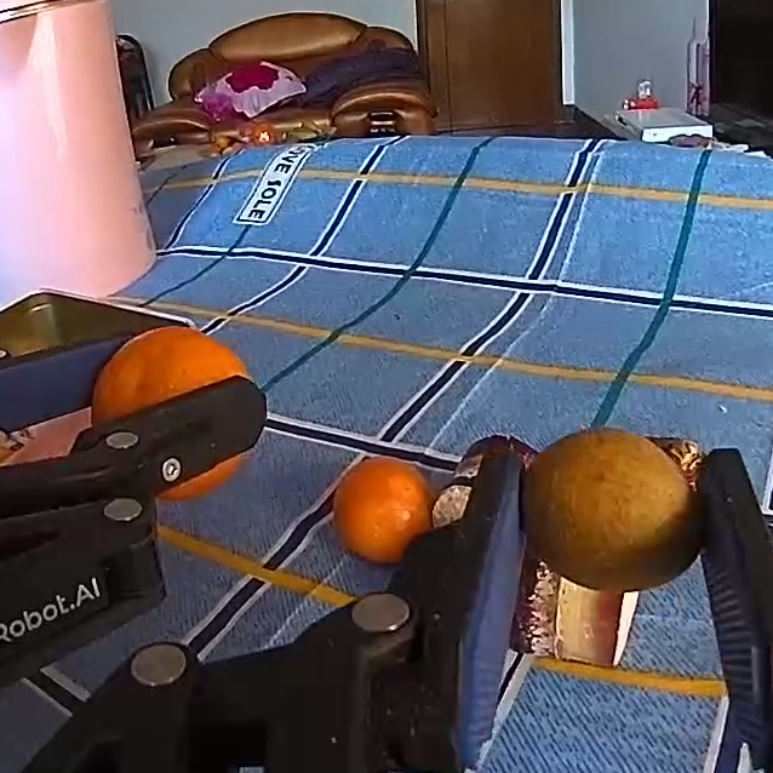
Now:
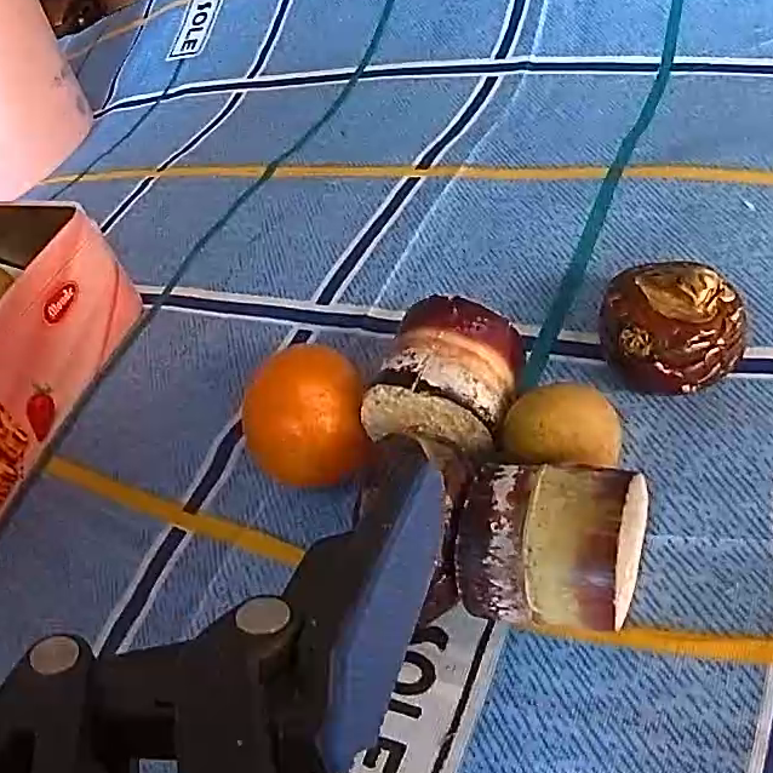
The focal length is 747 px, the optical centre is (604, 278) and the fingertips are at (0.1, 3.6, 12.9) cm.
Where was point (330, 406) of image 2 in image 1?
[411, 497]
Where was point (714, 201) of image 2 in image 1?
[696, 404]
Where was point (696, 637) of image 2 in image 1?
[668, 678]
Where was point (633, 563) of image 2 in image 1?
[625, 629]
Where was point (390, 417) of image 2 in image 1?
[458, 509]
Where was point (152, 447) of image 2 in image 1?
[232, 520]
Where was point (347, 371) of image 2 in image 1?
[420, 479]
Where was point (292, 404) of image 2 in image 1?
[380, 491]
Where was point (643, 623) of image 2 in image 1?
[630, 668]
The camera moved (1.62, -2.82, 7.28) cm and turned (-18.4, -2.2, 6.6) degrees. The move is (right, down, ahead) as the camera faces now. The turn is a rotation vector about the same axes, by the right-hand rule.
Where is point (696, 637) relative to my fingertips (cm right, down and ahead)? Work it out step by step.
Same point in image 1: (668, 678)
Lens distortion: too large to triangulate
Depth: about 13.7 cm
Right of the camera: about 1.8 cm
Down from the camera: about 7.2 cm
From the fingertips = (right, down, depth) - fingertips = (1.8, 7.2, 13.7) - (0.1, 3.6, 12.9) = (1.7, 3.6, 0.8) cm
Between the fingers? no
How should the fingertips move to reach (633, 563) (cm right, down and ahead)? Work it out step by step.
Same point in image 1: (625, 629)
Lens distortion: too large to triangulate
Depth: about 13.7 cm
Right of the camera: about 0.6 cm
Down from the camera: about 5.5 cm
From the fingertips = (right, down, depth) - fingertips = (0.6, 5.5, 13.7) - (0.1, 3.6, 12.9) = (0.5, 1.9, 0.8) cm
Between the fingers? no
